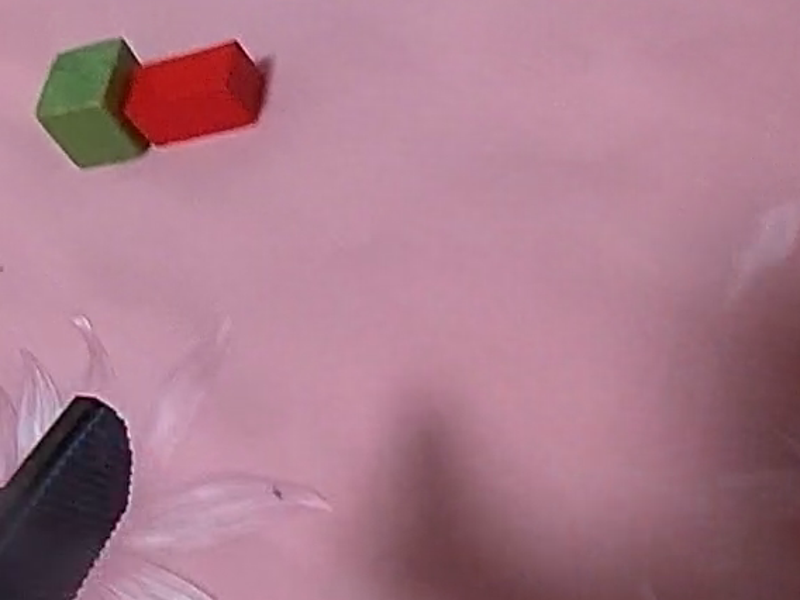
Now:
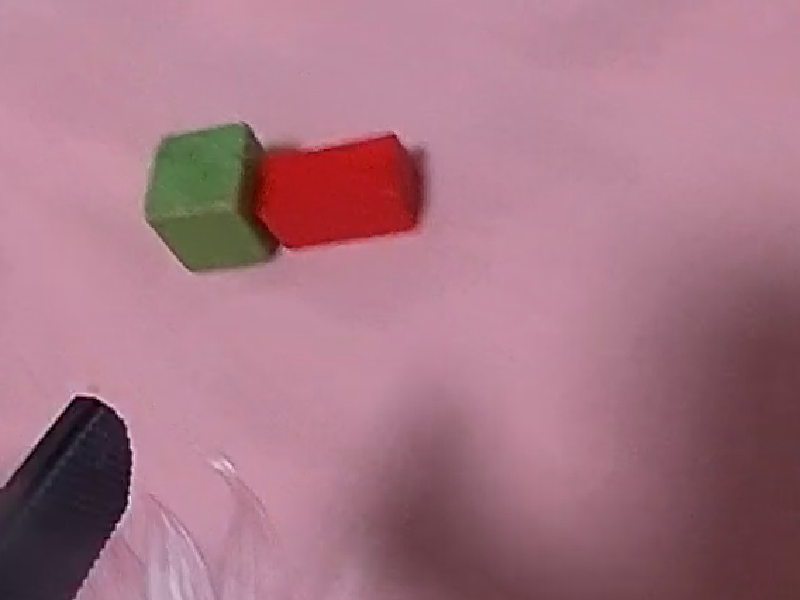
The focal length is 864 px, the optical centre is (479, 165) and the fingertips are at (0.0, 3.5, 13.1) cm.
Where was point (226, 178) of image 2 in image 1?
[98, 81]
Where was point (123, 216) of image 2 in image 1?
[25, 121]
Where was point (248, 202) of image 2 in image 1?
[115, 101]
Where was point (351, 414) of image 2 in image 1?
[185, 276]
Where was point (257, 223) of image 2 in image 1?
[123, 119]
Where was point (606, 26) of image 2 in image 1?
out of view
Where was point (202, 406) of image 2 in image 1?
[72, 275]
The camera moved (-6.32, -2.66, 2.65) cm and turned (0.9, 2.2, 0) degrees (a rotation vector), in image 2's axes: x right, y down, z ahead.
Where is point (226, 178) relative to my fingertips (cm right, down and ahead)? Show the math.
Match in image 1: (98, 81)
Lens distortion: too large to triangulate
Depth ~ 22.6 cm
Right of the camera ~ -6.8 cm
Down from the camera ~ 0.4 cm
Offset = (right, down, depth) - fingertips = (-6.8, 0.4, 22.6) - (0.0, 3.5, 13.1) = (-6.8, -3.1, 9.5) cm
Between the fingers? no
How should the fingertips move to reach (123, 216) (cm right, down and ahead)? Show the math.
Match in image 1: (25, 121)
Lens distortion: too large to triangulate
Depth ~ 25.4 cm
Right of the camera ~ -11.2 cm
Down from the camera ~ 1.6 cm
Offset = (right, down, depth) - fingertips = (-11.2, 1.6, 25.4) - (0.0, 3.5, 13.1) = (-11.2, -1.9, 12.3) cm
Between the fingers? no
